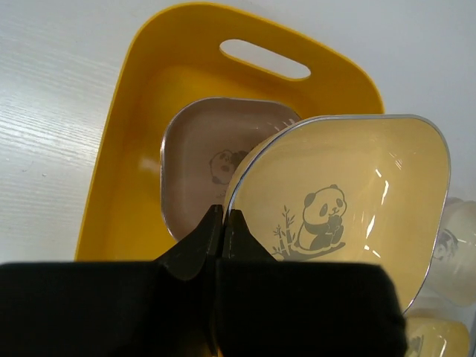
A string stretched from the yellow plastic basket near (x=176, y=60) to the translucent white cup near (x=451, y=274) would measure 52 cm.
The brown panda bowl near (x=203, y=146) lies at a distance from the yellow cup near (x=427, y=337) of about 47 cm.
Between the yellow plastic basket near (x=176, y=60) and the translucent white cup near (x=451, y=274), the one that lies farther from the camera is the translucent white cup.
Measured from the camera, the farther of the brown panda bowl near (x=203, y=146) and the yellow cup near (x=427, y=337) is the yellow cup.
